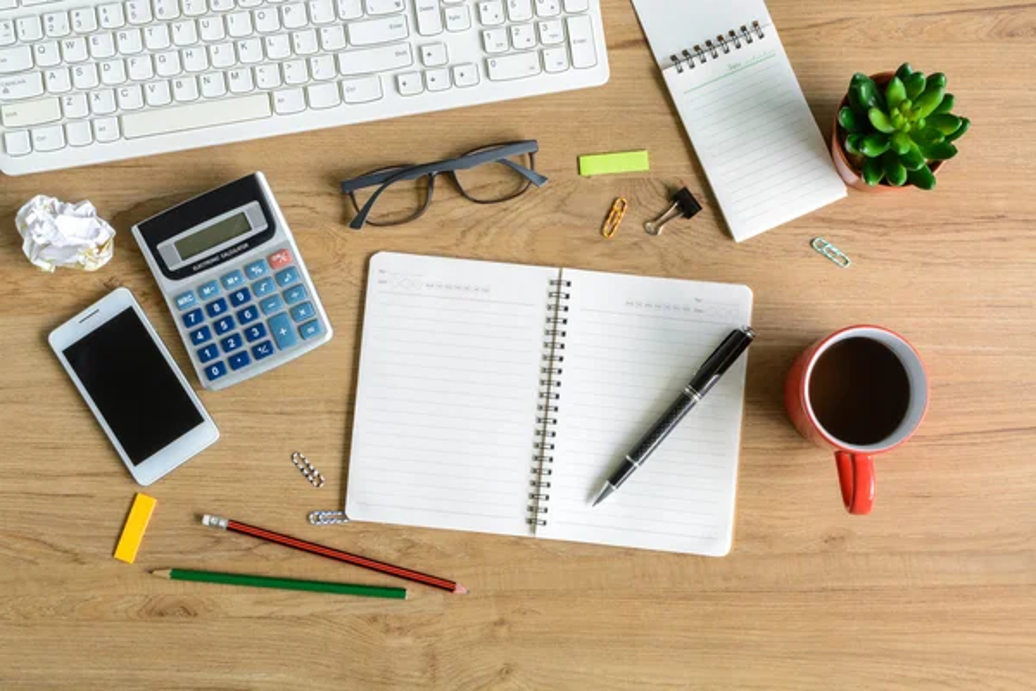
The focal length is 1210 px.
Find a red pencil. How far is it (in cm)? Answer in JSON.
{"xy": [334, 555], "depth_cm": 81.7}
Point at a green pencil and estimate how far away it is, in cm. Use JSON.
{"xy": [282, 583], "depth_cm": 81.6}
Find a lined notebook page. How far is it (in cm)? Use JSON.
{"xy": [631, 398], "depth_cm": 81.9}
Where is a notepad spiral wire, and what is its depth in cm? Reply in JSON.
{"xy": [548, 401], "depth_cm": 82.0}
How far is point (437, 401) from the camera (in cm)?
82.3
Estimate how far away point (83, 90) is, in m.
0.802
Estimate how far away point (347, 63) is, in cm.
80.4
